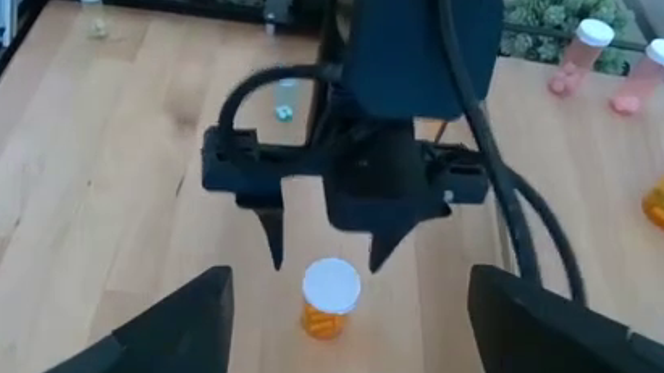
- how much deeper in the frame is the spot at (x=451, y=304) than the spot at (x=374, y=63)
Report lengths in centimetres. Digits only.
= 26.8
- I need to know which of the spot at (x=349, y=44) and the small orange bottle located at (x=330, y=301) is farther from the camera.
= small orange bottle located at (x=330, y=301)
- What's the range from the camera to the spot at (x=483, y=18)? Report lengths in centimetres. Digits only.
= 21.5
